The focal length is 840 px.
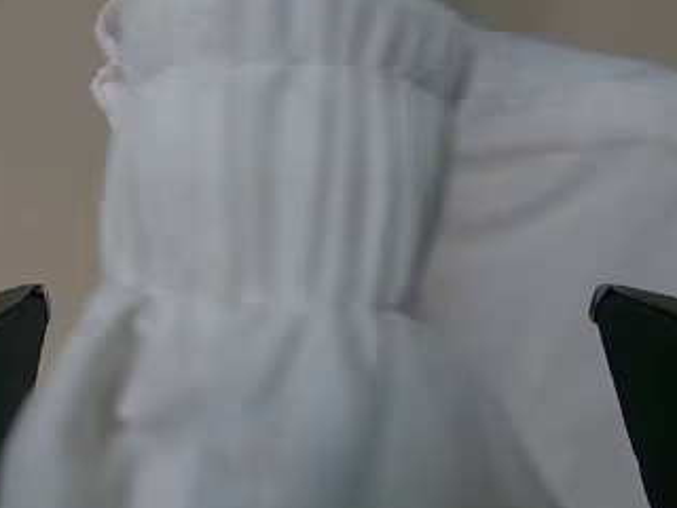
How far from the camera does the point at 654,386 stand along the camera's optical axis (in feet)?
0.314

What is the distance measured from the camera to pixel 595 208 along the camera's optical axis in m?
0.234

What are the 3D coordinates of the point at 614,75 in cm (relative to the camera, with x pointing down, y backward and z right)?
(-5.1, -24.9, 7.8)

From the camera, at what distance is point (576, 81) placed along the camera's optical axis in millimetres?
252

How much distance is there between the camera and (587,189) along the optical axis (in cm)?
23.7

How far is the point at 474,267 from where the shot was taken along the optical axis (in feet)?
0.786

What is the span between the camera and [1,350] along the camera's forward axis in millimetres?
81

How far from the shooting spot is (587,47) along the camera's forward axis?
0.880 feet

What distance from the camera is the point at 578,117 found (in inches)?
9.72

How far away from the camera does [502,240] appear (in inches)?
9.47
